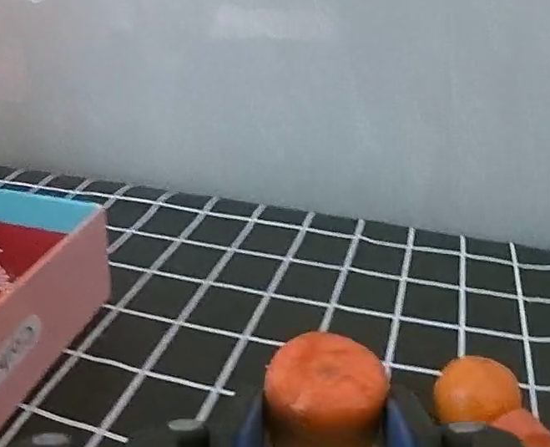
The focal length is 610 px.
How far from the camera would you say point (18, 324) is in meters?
0.253

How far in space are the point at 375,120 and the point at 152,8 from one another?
0.201 meters

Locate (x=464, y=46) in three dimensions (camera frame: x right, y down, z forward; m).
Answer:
(0.133, -0.128, 0.417)

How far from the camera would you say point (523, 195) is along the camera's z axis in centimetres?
44.0

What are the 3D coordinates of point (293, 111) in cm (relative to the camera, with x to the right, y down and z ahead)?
(1.3, -8.6, 47.3)

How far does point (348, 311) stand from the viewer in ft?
1.148

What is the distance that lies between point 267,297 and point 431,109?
19.0 cm

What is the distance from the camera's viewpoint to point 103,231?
326 millimetres

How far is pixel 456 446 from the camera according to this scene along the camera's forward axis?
0.298ft

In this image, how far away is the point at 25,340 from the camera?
0.260 m

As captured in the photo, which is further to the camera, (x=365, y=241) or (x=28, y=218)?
(x=365, y=241)

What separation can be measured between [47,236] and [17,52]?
0.273m

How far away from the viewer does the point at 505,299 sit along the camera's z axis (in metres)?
0.367

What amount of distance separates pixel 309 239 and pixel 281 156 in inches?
3.50

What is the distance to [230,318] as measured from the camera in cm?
33.8

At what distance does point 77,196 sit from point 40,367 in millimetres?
227

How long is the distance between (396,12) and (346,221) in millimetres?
158

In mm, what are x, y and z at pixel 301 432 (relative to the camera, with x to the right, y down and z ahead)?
(5, 41, 119)

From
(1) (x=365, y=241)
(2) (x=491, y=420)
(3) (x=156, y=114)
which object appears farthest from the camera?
(3) (x=156, y=114)

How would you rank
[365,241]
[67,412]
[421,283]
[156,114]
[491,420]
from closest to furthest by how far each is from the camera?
[491,420] → [67,412] → [421,283] → [365,241] → [156,114]

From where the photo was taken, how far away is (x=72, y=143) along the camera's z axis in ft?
1.782

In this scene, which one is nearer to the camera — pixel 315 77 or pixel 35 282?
pixel 35 282

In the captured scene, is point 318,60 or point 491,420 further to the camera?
point 318,60
